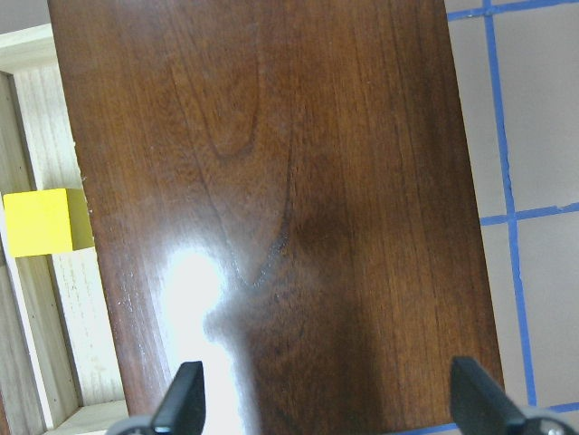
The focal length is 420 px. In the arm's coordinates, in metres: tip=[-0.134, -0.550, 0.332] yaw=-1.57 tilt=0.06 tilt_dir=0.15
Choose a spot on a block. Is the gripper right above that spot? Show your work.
Block: pixel (47, 221)
Spot straight below the gripper: (312, 295)
Error right in the image ≈ -0.213 m
Error up in the image ≈ 0.049 m
Image right, in the arm's axes = (cos(yaw), sin(yaw)) = (cos(-1.57), sin(-1.57)) = (0.001, -1.000)
Image up, in the arm's axes = (-sin(yaw), cos(yaw)) = (1.000, 0.001)
Move = error right × image right + error up × image up = -0.213 × (0.001, -1.000) + 0.049 × (1.000, 0.001) = (0.049, 0.213) m
Goal = tip + move = (-0.134, -0.550) + (0.049, 0.213) = (-0.085, -0.337) m
Length of the move = √(0.049² + 0.213²) = 0.219 m
Lined up (within 0.02 m)? 0.219 ≥ 0.02, so no
